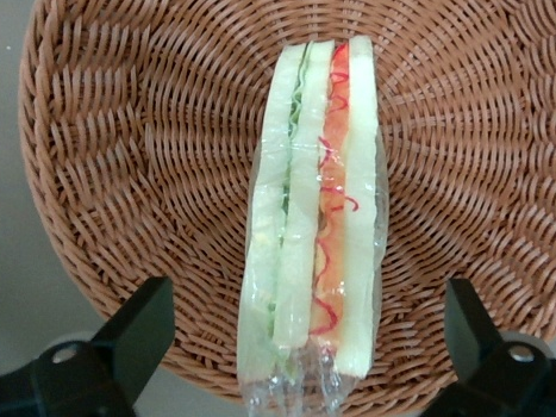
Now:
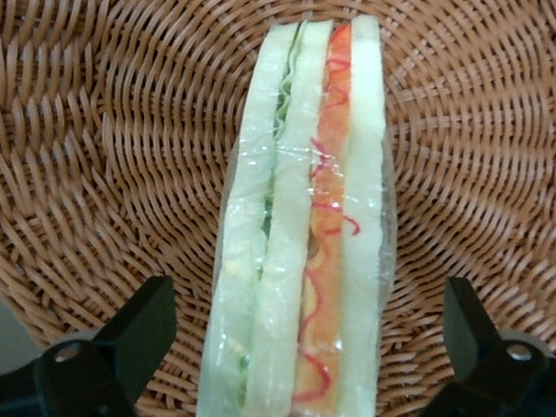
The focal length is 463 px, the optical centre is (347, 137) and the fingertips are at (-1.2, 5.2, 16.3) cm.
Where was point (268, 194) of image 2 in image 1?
[285, 181]
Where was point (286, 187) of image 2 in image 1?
[300, 175]
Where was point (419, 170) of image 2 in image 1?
[412, 163]
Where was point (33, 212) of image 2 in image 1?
[93, 206]
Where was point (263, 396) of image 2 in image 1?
[287, 327]
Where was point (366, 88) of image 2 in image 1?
[361, 95]
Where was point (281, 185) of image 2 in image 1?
[296, 174]
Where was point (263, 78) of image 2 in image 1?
[279, 89]
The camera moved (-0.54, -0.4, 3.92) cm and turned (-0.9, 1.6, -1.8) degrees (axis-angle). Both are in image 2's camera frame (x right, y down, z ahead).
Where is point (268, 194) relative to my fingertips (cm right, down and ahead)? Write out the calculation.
Match in image 1: (285, 181)
Lens distortion: small
Corrected for the turn = (285, 181) rotated by (0.9, -1.6, 1.8) degrees = (271, 172)
Parallax in y = 172 - 194 = -22 px
Pixels from centre = 172 - 137 = 35 px
Depth = (focal length * move down - pixels from centre * move ahead) / parallax = (463 * (-0.4) - 35 * 3.92) / (-22) = (-185.2 - 137.2) / (-22) = -322.4 / (-22) = 14.7 cm
Right of the camera = (x - centre x) * depth / focal length = (268 - 347) * 14.7 / 463 = -2.5 cm
Down from the camera = (y - centre y) * depth / focal length = (194 - 137) * 14.7 / 463 = 1.8 cm
Offset = (right, down, depth) - fingertips = (-2.5, 1.8, 14.7) - (-1.2, 5.2, 16.3) = (-1.3, -3.4, -1.6) cm
If I closed now, would that point be between the fingertips? no
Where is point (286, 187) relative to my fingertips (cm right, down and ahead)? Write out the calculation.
Match in image 1: (300, 175)
Lens distortion: small
Corrected for the turn = (300, 175) rotated by (0.9, -1.6, 1.8) degrees = (286, 166)
Parallax in y = 166 - 187 = -21 px
Pixels from centre = 166 - 137 = 29 px
Depth = (focal length * move down - pixels from centre * move ahead) / parallax = (463 * (-0.4) - 29 * 3.92) / (-21) = (-185.2 - 113.68) / (-21) = -298.88 / (-21) = 14.2 cm
Right of the camera = (x - centre x) * depth / focal length = (286 - 347) * 14.2 / 463 = -1.9 cm
Down from the camera = (y - centre y) * depth / focal length = (187 - 137) * 14.2 / 463 = 1.5 cm
Offset = (right, down, depth) - fingertips = (-1.9, 1.5, 14.2) - (-1.2, 5.2, 16.3) = (-0.7, -3.7, -2.1) cm
If I closed now, would that point be between the fingertips? no
